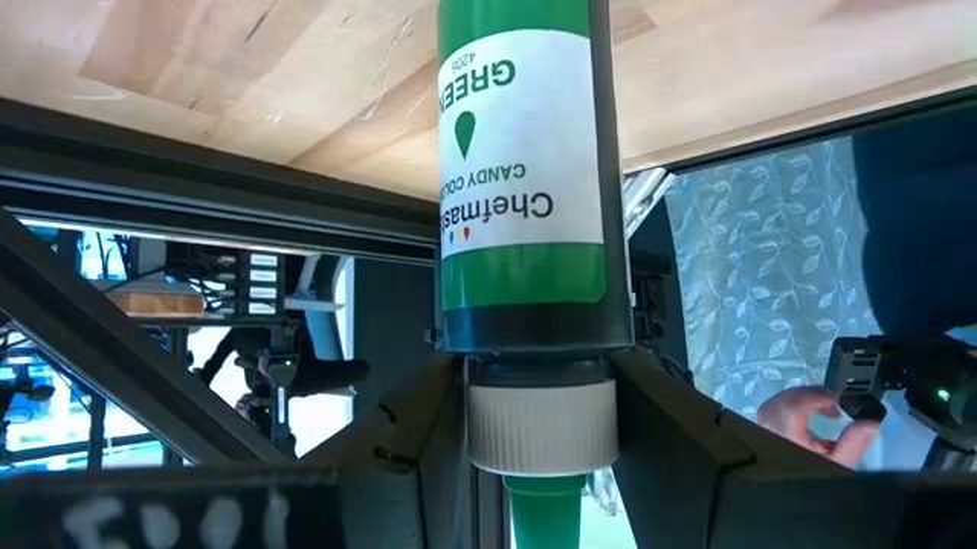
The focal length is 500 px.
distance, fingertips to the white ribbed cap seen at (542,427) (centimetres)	3
